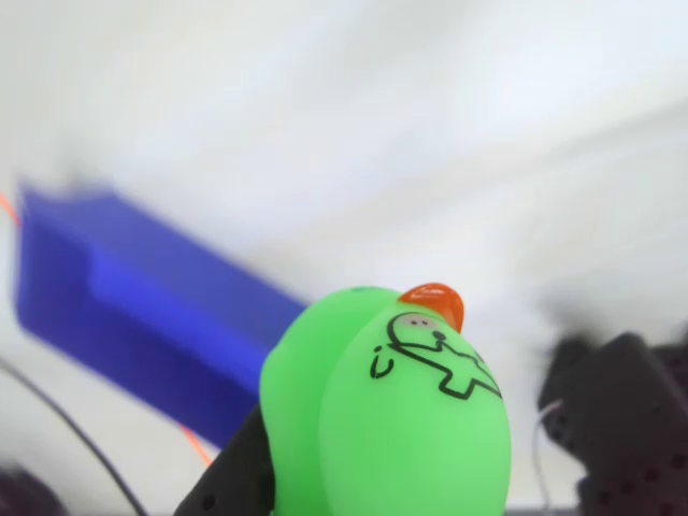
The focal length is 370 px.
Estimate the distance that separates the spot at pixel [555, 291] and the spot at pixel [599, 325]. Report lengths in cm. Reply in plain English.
Between the spot at pixel [555, 291] and the spot at pixel [599, 325], the distance is 2.9 cm.
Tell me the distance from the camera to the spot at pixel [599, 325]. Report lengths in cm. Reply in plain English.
In camera coordinates, the spot at pixel [599, 325] has a depth of 20.3 cm.
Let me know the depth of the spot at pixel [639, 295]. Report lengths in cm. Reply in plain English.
The range from the camera to the spot at pixel [639, 295] is 19.3 cm.
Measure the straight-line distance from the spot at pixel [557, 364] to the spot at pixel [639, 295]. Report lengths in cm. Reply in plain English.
Going straight from the spot at pixel [557, 364] to the spot at pixel [639, 295] covers 5.5 cm.
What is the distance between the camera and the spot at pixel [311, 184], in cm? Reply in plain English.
The spot at pixel [311, 184] appears at a camera distance of 23.1 cm.
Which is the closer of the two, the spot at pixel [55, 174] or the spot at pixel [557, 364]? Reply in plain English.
Between the spot at pixel [55, 174] and the spot at pixel [557, 364], the one that comes first in depth is the spot at pixel [557, 364].
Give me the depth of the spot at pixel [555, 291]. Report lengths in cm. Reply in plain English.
Relative to the camera, the spot at pixel [555, 291] sits at a depth of 20.5 cm.
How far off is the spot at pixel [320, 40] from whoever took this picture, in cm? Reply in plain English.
The camera is separated from the spot at pixel [320, 40] by 20.7 cm.
